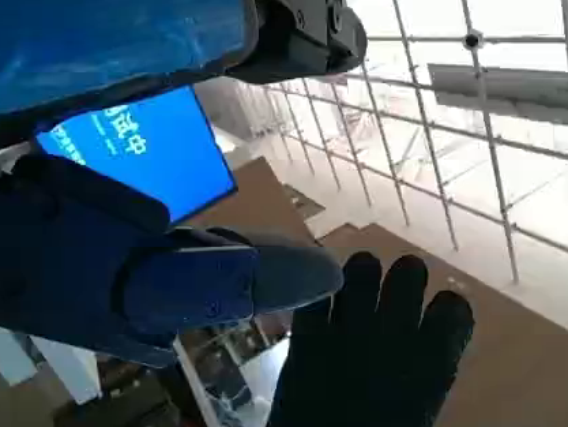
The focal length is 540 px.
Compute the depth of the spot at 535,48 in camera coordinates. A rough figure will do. 280cm
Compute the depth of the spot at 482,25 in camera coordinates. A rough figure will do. 304cm
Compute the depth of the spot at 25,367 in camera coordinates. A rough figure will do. 90cm
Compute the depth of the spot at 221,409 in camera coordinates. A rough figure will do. 283cm
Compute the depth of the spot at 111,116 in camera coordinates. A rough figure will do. 102cm
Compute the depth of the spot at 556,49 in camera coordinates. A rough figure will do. 270cm
